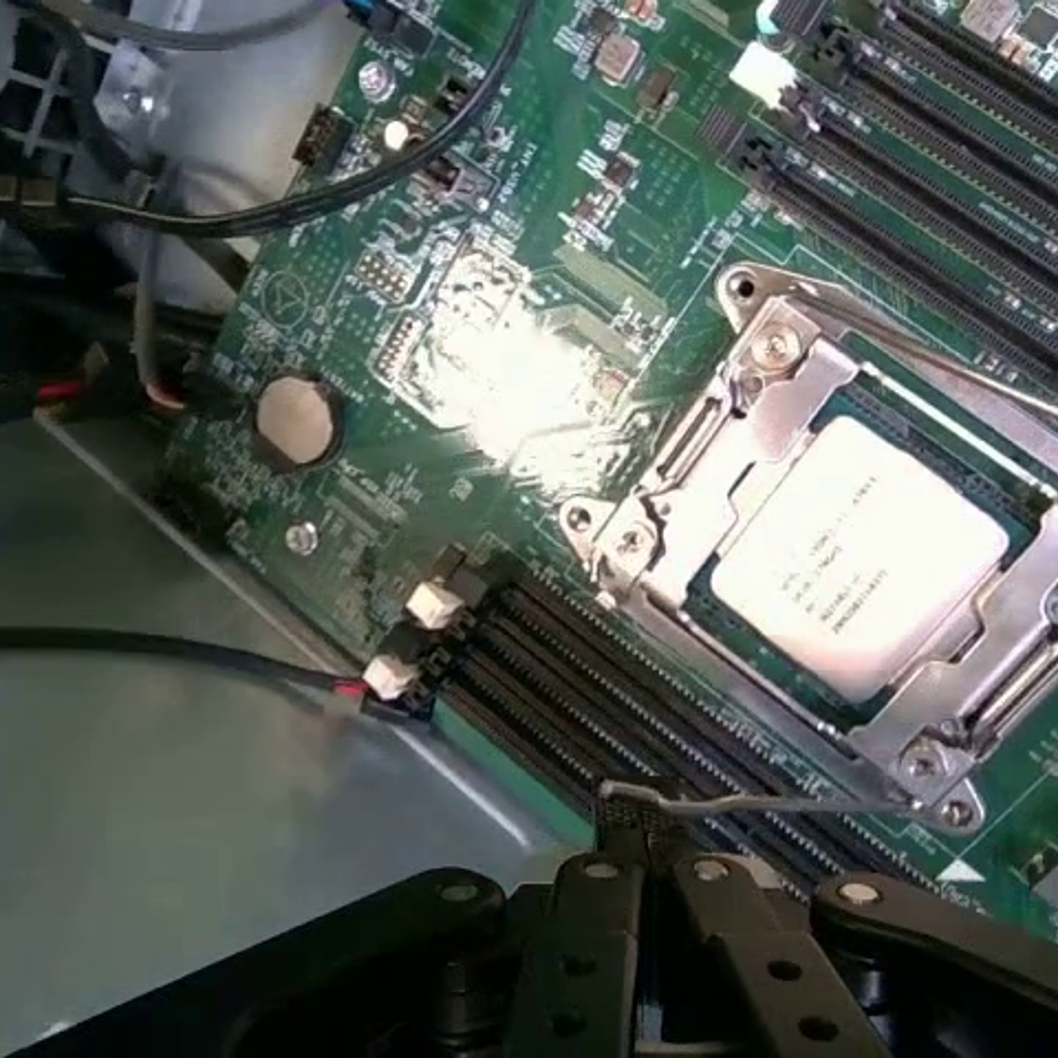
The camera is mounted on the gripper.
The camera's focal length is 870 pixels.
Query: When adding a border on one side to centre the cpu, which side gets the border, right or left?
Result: right
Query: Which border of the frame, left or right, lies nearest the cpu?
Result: right
